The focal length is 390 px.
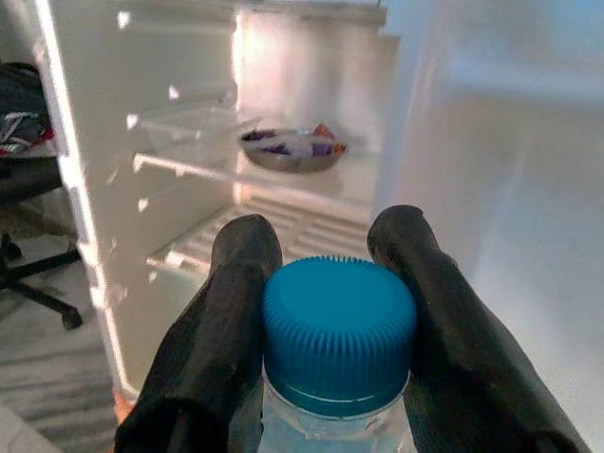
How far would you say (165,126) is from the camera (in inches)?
21.11

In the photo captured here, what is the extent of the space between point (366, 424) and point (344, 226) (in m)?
0.622

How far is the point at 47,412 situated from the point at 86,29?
2.808 ft

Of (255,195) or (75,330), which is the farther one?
(75,330)

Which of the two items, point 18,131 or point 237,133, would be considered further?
point 18,131

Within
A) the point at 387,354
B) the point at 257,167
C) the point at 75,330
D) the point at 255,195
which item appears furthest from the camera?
the point at 75,330

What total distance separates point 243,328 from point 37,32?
0.479 meters

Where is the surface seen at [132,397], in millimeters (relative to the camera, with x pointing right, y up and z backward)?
(-298, -300, -669)

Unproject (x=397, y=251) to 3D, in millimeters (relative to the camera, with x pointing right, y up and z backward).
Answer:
(21, -5, -85)

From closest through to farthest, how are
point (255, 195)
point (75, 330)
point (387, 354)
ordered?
point (387, 354) < point (255, 195) < point (75, 330)

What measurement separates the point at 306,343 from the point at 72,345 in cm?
117.7

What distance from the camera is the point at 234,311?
0.211ft

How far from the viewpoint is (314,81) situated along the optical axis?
0.633 meters

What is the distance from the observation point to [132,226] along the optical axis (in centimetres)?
56.4

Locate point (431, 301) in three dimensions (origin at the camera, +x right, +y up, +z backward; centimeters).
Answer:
(2.3, -1.3, -6.8)

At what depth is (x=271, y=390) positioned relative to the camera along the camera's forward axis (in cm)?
7.2

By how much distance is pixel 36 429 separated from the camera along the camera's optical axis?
84.2cm

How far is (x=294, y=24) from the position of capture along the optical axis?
0.614 meters

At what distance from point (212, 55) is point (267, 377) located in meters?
0.645

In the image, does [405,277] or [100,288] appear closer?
[405,277]

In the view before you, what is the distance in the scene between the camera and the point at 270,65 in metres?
0.658

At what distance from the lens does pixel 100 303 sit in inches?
22.32
